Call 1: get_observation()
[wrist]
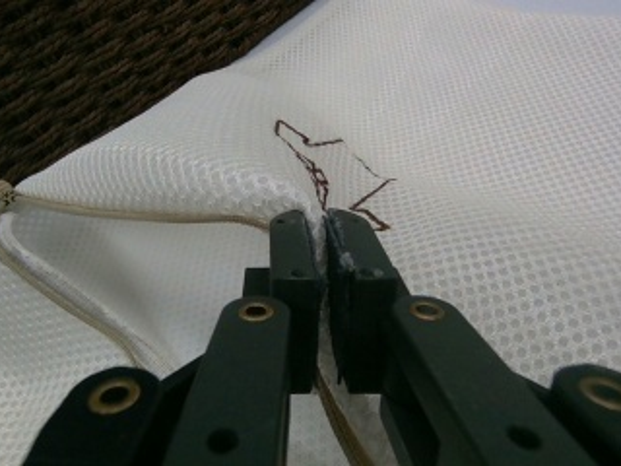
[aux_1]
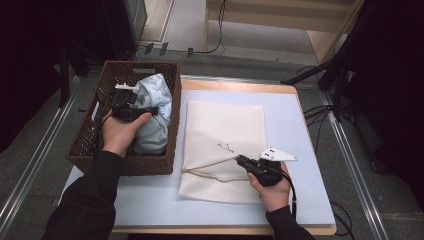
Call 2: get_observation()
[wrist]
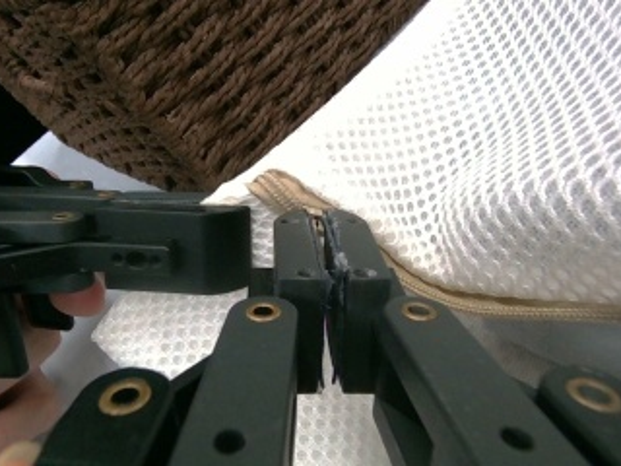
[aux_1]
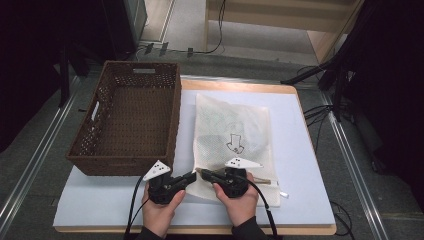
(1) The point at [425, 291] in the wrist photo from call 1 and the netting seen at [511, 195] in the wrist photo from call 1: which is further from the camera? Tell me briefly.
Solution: I think the netting seen at [511, 195] in the wrist photo from call 1.
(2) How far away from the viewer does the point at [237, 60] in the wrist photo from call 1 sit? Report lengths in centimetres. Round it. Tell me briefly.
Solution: Looks like 31 cm.
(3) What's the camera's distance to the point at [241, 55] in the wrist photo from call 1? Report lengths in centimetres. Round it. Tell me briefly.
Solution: That's 31 cm.
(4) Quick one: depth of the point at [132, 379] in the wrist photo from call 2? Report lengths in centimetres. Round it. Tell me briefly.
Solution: Roughly 6 cm.
